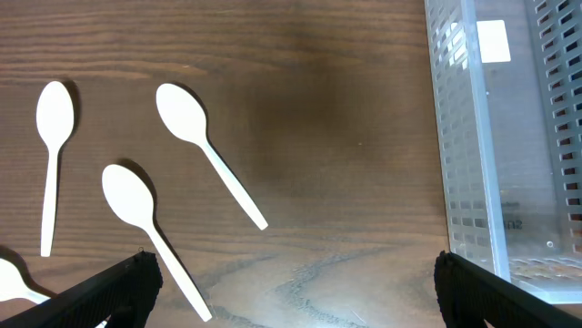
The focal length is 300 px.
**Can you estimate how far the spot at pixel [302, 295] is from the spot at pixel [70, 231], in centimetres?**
About 23.2 centimetres.

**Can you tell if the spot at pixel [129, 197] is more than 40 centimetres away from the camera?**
no

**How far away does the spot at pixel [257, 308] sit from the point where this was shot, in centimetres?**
I'd estimate 26.9 centimetres.

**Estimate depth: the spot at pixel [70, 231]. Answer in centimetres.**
Maybe 28.4 centimetres.

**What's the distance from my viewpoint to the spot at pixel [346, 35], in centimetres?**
Roughly 30.6 centimetres.

